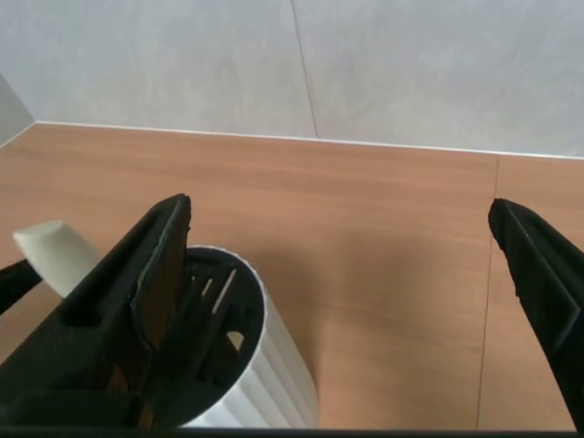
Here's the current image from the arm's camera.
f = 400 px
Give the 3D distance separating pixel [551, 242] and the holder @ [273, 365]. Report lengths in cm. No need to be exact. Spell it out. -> Twenty-two centimetres.
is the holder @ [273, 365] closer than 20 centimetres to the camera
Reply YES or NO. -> NO.
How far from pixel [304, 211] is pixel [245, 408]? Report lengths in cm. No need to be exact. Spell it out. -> Forty-two centimetres.
